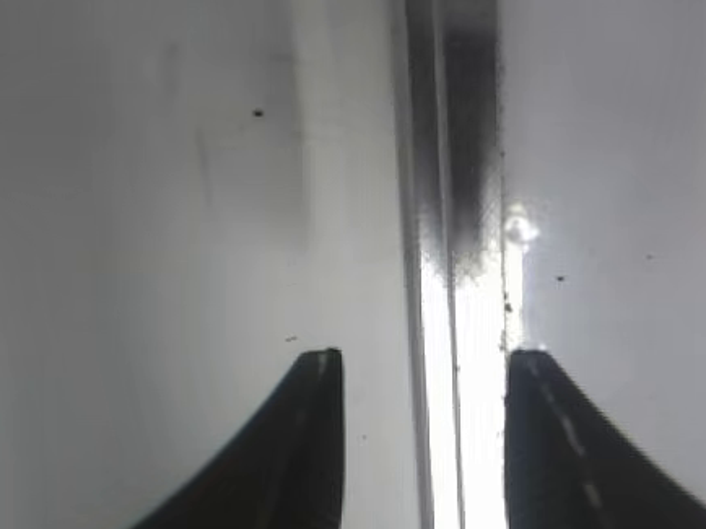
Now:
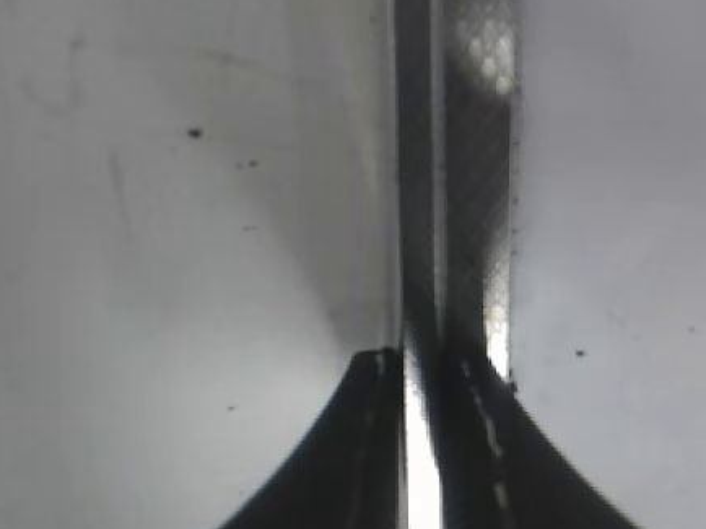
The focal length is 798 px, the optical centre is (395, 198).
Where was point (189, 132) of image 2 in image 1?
[254, 112]
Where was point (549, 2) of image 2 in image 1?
[520, 6]
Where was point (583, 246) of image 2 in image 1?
[557, 196]
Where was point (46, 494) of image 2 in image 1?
[138, 410]
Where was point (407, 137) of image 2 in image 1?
[418, 112]
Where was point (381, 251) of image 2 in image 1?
[400, 204]
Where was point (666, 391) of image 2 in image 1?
[631, 317]
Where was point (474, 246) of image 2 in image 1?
[472, 197]
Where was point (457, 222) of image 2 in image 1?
[458, 178]
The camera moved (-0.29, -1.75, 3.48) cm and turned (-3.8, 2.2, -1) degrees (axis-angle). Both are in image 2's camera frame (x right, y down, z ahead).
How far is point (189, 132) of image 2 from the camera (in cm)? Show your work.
In image 1: (254, 112)
Lens distortion: small
Corrected for the turn = (254, 112) rotated by (3.8, -2.2, 1) degrees = (223, 54)
Shift in y = 54 - 132 = -78 px
Pixels from centre = 54 - 198 = -144 px
Depth = (focal length × move down - pixels from centre × move ahead) / shift = (798 × (-1.75) - (-144) × 3.48) / (-78) = (-1396.5 - (-501.12)) / (-78) = -895.38 / (-78) = 11.5 cm
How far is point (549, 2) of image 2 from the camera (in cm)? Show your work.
In image 1: (520, 6)
Lens distortion: small
Corrected for the turn = (520, 6) rotated by (3.8, -2.2, 1) degrees = (495, -48)
Shift in x = 495 - 549 = -54 px
Pixels from centre = 495 - 395 = 100 px
Depth = (focal length × move right - pixels from centre × move ahead) / shift = (798 × (-0.29) - 100 × 3.48) / (-54) = (-231.42 - 348) / (-54) = -579.42 / (-54) = 10.7 cm
